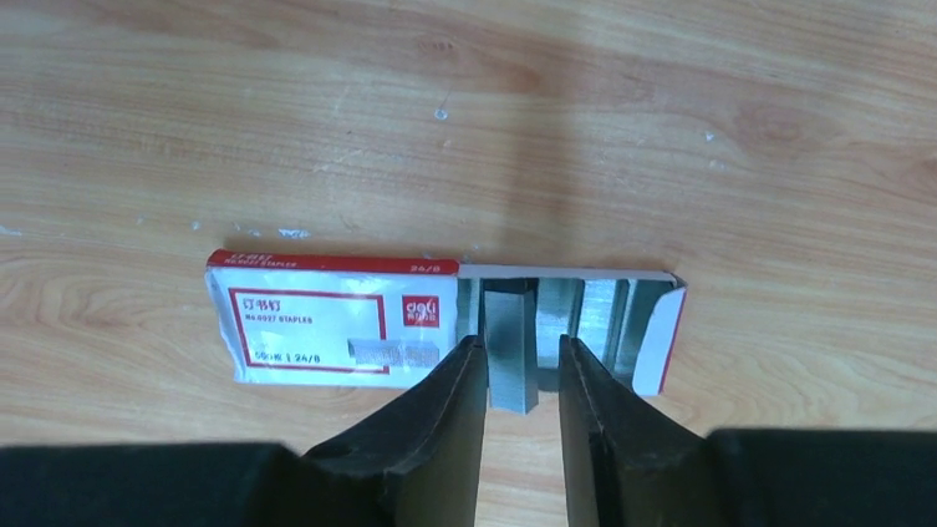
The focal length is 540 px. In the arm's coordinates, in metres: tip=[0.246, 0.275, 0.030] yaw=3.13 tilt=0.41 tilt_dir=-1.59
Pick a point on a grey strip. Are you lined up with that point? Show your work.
Grey strip: pixel (510, 364)
Going straight down, the gripper lands at: (501, 342)
Gap right in the picture ≈ 0.003 m
Gap up in the picture ≈ -0.007 m
Picture right, in the arm's axes = (cos(yaw), sin(yaw)) = (cos(3.13), sin(3.13)) = (-1.000, 0.012)
Picture up, in the arm's axes = (-sin(yaw), cos(yaw)) = (-0.012, -1.000)
Move = gap right × picture right + gap up × picture up = 0.003 × (-1.000, 0.012) + (-0.007) × (-0.012, -1.000) = (-0.003, 0.007) m
Target = tip + move = (0.246, 0.275) + (-0.003, 0.007) = (0.243, 0.282) m
Length of the move = √((-0.003)² + 0.007²) = 0.008 m
Lined up (within 0.02 m)? 0.008 < 0.02, so yes
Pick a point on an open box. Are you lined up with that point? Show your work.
Open box: pixel (336, 320)
Going straight down, the gripper lands at: (501, 342)
Gap right in the picture ≈ -0.045 m
Gap up in the picture ≈ 0.008 m
Picture right, in the arm's axes = (cos(yaw), sin(yaw)) = (cos(3.13), sin(3.13)) = (-1.000, 0.012)
Picture up, in the arm's axes = (-sin(yaw), cos(yaw)) = (-0.012, -1.000)
Move = gap right × picture right + gap up × picture up = -0.045 × (-1.000, 0.012) + 0.008 × (-0.012, -1.000) = (0.045, -0.009) m
Target = tip + move = (0.246, 0.275) + (0.045, -0.009) = (0.291, 0.266) m
Length of the move = √(0.045² + (-0.009)²) = 0.046 m
Lined up (within 0.02 m)? 0.046 ≥ 0.02, so no
